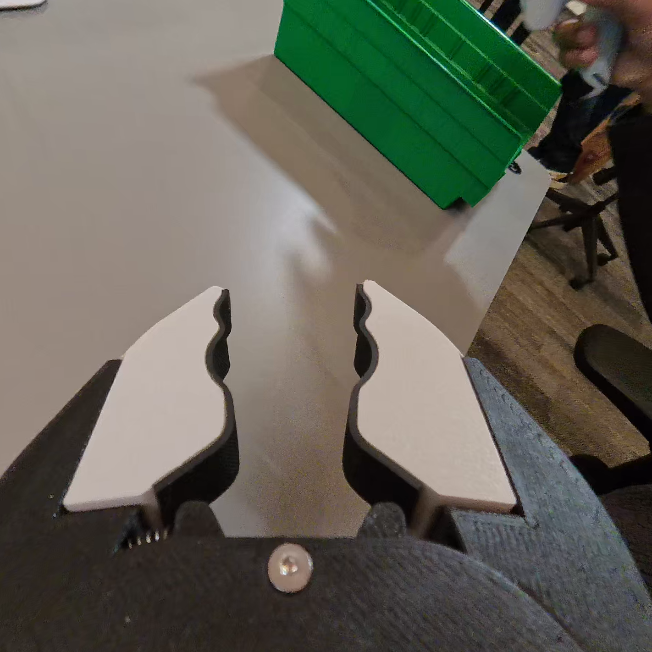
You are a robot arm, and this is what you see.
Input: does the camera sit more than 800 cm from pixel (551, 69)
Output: no
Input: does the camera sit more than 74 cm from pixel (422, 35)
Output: no
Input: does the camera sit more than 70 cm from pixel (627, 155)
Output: no
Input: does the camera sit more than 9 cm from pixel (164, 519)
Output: no
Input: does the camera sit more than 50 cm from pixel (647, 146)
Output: no
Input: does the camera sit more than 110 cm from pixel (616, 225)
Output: yes
